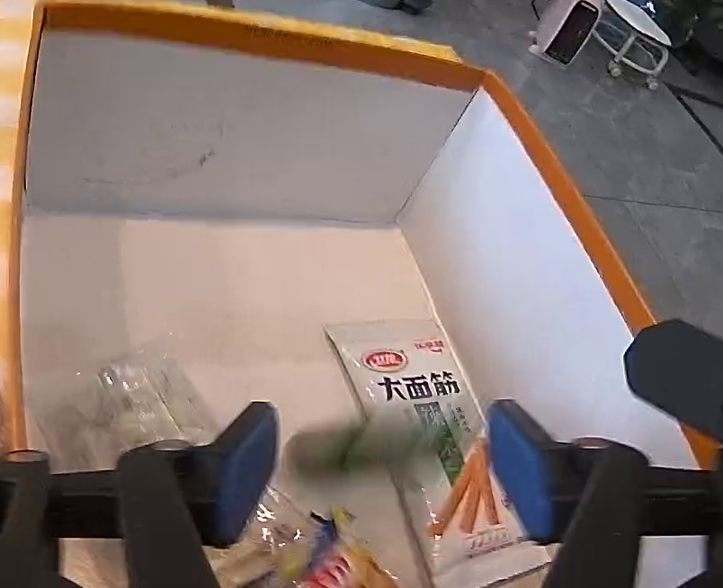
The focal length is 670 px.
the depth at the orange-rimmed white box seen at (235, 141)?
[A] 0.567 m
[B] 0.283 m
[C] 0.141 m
B
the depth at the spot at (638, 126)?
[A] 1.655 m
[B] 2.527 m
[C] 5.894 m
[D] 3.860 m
A
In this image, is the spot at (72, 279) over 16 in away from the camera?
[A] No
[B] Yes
A
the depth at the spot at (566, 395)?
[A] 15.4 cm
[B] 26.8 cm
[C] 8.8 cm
B
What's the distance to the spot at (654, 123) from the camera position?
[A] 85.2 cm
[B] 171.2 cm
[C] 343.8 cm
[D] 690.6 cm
B
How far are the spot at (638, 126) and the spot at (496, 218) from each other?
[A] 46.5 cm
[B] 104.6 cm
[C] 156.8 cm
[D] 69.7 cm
C
